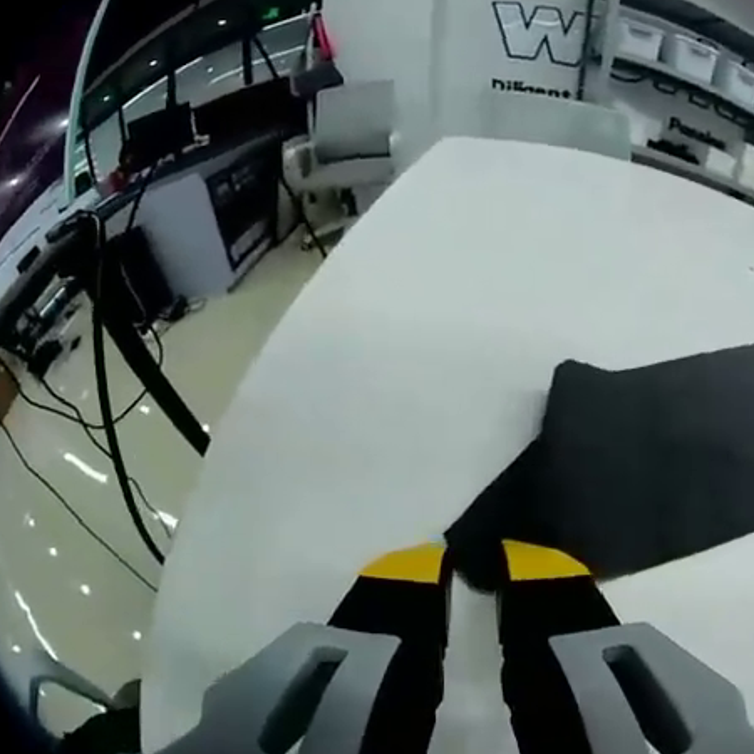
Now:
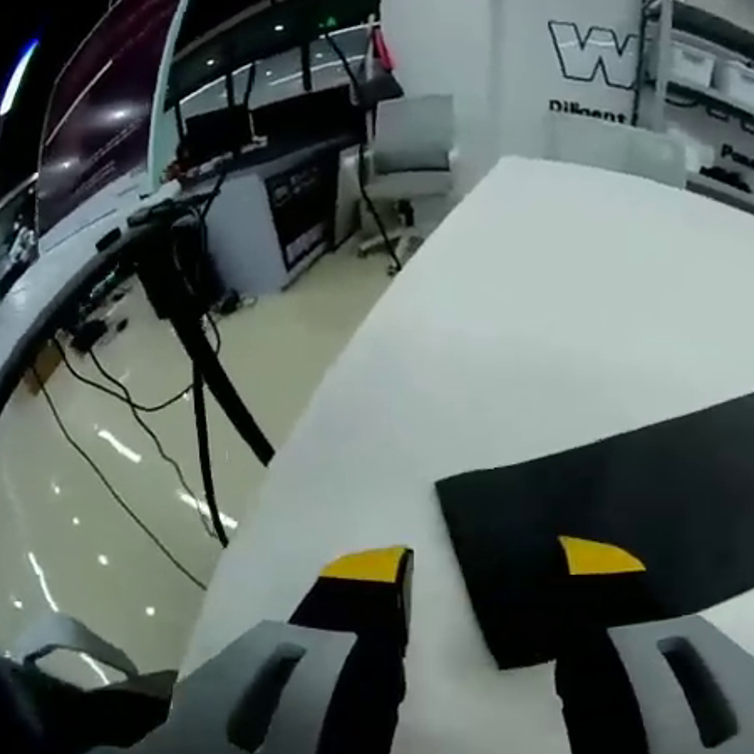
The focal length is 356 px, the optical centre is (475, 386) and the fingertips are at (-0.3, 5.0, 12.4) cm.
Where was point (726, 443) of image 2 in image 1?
[684, 408]
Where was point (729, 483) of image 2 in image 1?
[690, 452]
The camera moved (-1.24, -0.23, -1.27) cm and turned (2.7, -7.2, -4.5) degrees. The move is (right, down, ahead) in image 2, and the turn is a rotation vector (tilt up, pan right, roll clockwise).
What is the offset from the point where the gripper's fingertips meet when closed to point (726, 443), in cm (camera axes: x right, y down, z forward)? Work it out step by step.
Same point in image 1: (684, 408)
Lens distortion: too large to triangulate
Depth by eye: about 17.1 cm
Right of the camera: about 14.9 cm
Down from the camera: about 3.4 cm
Offset = (right, down, depth) - fingertips = (14.9, 3.4, 17.1) - (-0.3, 5.0, 12.4) = (15.2, -1.6, 4.7) cm
Would the fingertips close on that exact spot? no
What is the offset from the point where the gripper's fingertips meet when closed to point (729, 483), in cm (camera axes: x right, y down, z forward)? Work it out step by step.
Same point in image 1: (690, 452)
Lens distortion: too large to triangulate
Depth by eye: about 15.2 cm
Right of the camera: about 13.9 cm
Down from the camera: about 5.3 cm
Offset = (right, down, depth) - fingertips = (13.9, 5.3, 15.2) - (-0.3, 5.0, 12.4) = (14.2, 0.3, 2.8) cm
Would the fingertips close on that exact spot? no
